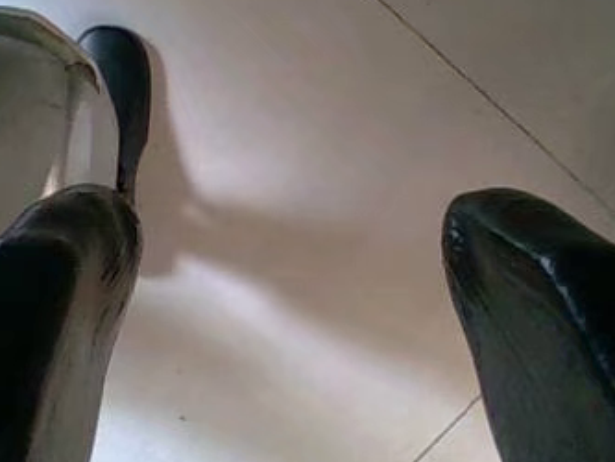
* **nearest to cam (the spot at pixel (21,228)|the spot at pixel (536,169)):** the spot at pixel (21,228)
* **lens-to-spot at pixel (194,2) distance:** 0.581 m
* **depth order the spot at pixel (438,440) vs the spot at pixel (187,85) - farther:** the spot at pixel (438,440)
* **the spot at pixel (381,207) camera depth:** 0.654 m
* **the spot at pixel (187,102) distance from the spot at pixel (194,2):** 0.083 m
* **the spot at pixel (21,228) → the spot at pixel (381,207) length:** 0.584 m
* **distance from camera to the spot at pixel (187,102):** 0.605 m
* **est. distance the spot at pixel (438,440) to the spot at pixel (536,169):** 0.269 m
